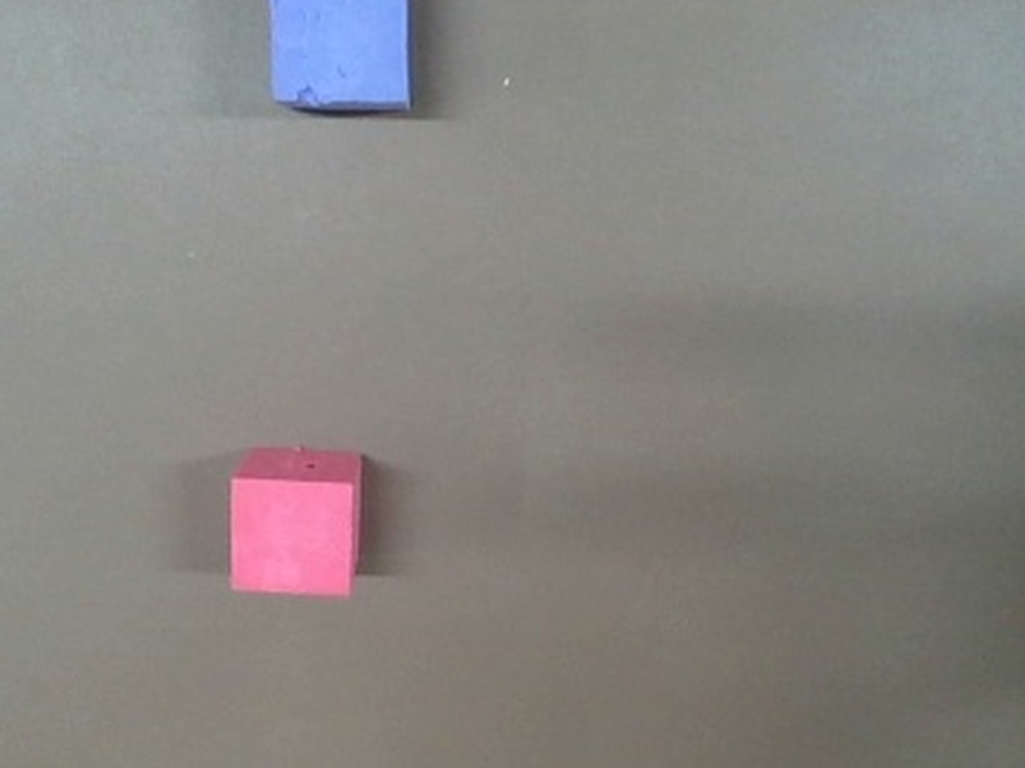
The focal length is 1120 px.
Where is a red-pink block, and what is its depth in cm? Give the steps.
Position in the image: (290, 495)
Edges: (290, 593), (299, 449)
Size in pixels = sqrt((299 - 290)**2 + (593 - 449)**2) = 144 px
Physical size ~ 7.5 cm
Distance from the camera = focal length * physical size / size in pixels = 1120 * 7.5 / 144 = 58.3 cm
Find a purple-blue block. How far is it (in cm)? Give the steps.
Position in the image: (336, 12)
Edges: (272, 37), (405, 37)
Size in pixels = 405 - 272 = 133 px
Physical size ~ 6.0 cm
Distance from the camera = focal length * physical size / size in pixels = 1120 * 6.0 / 133 = 50.5 cm
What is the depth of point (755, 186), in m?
0.578
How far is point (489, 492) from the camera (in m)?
0.613
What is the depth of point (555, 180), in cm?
57.5
